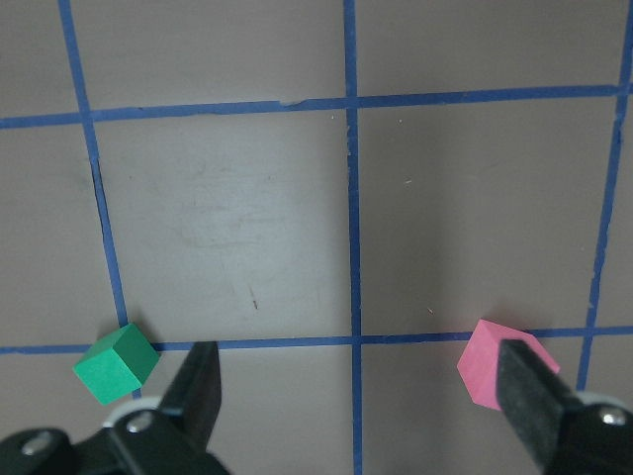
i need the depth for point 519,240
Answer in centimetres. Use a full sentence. Seen from the camera, point 519,240 lies at a depth of 44.5 cm.
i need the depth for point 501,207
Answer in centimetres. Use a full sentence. Seen from the camera, point 501,207 lies at a depth of 43.6 cm.
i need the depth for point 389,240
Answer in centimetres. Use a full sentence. Seen from the camera, point 389,240 lies at a depth of 44.6 cm.
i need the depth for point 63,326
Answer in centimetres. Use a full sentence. Seen from the camera, point 63,326 lies at a depth of 47.7 cm.
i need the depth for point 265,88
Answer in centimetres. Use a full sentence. Seen from the camera, point 265,88 lies at a depth of 40.6 cm.
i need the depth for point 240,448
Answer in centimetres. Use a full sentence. Seen from the camera, point 240,448 lies at a depth of 52.0 cm.
